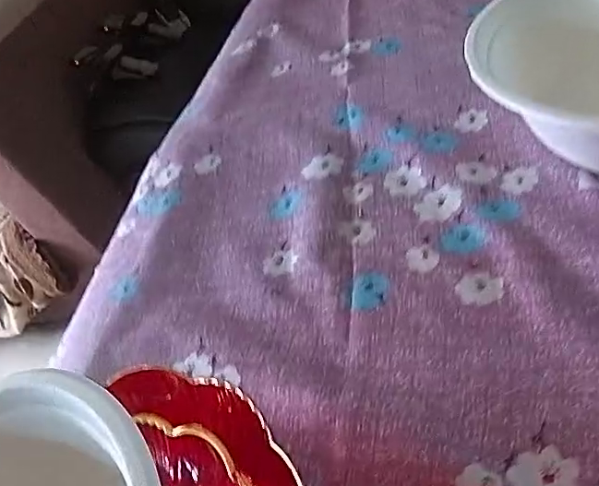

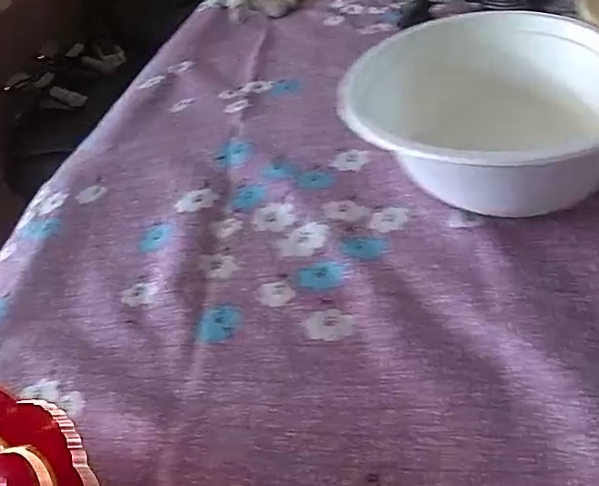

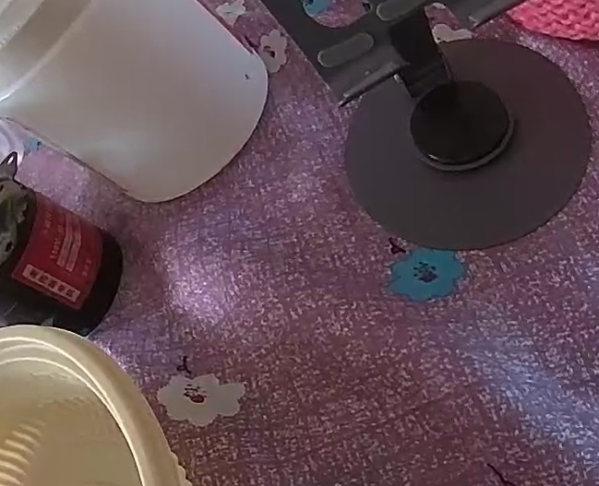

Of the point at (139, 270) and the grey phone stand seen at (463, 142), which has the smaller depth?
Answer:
The grey phone stand seen at (463, 142)
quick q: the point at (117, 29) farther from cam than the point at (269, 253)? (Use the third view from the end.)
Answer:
Yes
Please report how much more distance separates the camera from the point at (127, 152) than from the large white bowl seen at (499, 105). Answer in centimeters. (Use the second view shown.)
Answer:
12.0cm
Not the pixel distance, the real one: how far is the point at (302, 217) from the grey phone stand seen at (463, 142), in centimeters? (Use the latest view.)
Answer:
6.0cm
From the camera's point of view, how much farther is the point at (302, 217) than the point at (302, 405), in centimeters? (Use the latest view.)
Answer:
3.5cm
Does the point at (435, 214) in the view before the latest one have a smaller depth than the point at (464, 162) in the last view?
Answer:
No
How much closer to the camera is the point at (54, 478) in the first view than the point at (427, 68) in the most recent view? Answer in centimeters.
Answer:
2.7cm
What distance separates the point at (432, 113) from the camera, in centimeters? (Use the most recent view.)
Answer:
18.5cm
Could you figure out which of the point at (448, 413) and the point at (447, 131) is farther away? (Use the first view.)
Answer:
The point at (447, 131)
